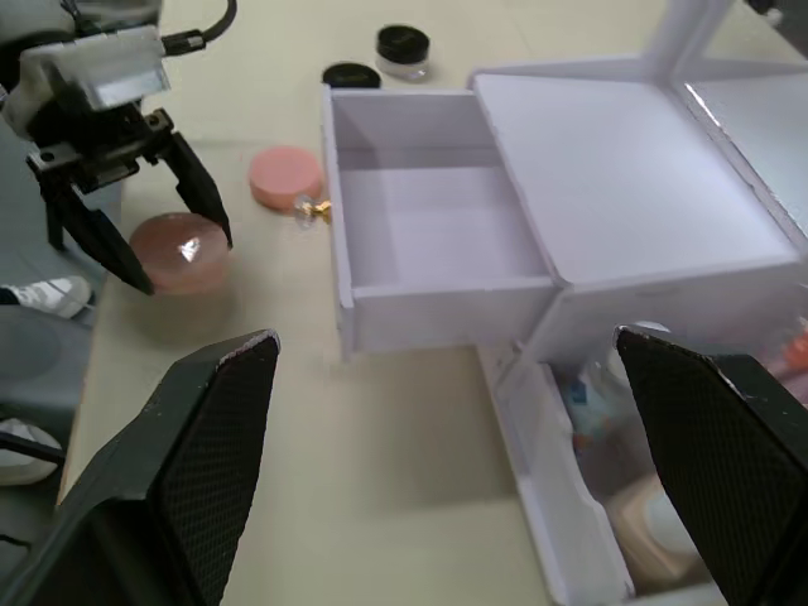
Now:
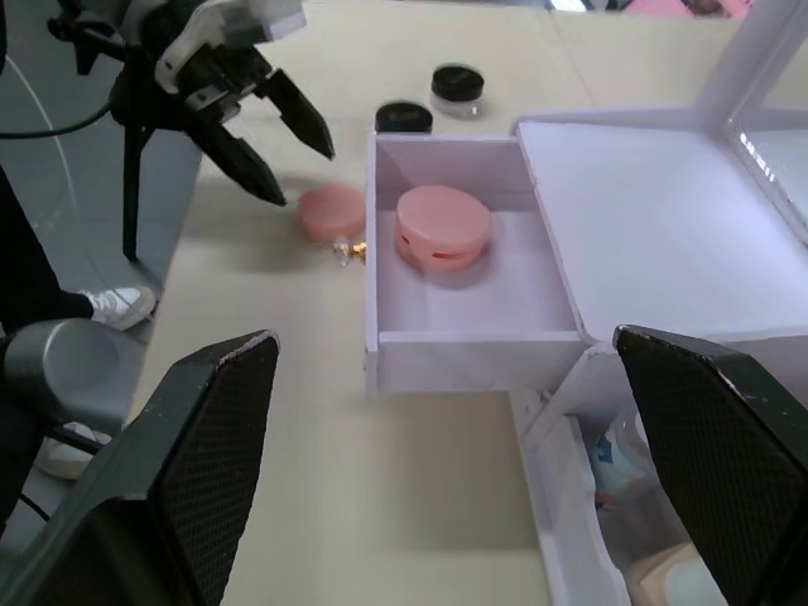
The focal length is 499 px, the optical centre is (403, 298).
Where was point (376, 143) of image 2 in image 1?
[331, 97]
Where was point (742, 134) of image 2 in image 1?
[686, 83]
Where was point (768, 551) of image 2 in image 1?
on the gripper
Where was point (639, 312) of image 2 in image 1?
[607, 254]
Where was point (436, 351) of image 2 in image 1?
[412, 303]
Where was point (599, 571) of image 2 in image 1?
[580, 506]
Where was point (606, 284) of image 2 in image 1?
[574, 229]
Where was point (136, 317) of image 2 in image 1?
[75, 306]
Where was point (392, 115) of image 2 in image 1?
[338, 78]
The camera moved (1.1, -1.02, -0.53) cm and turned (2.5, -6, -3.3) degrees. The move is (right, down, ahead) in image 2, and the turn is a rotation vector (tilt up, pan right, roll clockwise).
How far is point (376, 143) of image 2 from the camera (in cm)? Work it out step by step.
Same point in image 1: (331, 97)
Lens distortion: small
Without the rotation = (331, 97) rotated by (-2.5, 6, 3.3) degrees = (395, 121)
Disparity in y = 121 - 143 = -22 px
Pixels from centre = 121 - 298 = -177 px
Depth = (focal length * move down - pixels from centre * move ahead) / disparity = (499 * (-1.02) - (-177) * (-0.53)) / (-22) = (-508.98 - 93.81) / (-22) = -602.79 / (-22) = 27.4 cm
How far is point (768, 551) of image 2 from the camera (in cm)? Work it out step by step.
Same point in image 1: it moves with the camera, so can't triangulate
Estimated depth ≈ 6.2 cm
